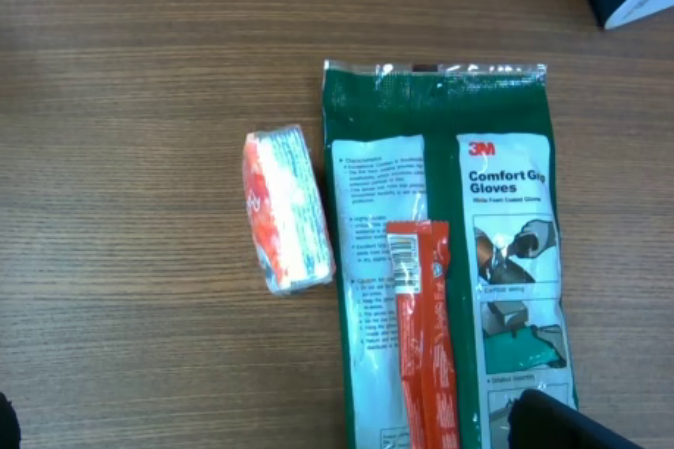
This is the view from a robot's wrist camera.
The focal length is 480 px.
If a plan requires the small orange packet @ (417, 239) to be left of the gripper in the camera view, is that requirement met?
no
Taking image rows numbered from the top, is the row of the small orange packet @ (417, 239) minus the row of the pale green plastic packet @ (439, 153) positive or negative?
positive
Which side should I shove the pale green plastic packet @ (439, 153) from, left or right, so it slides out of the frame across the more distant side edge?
right
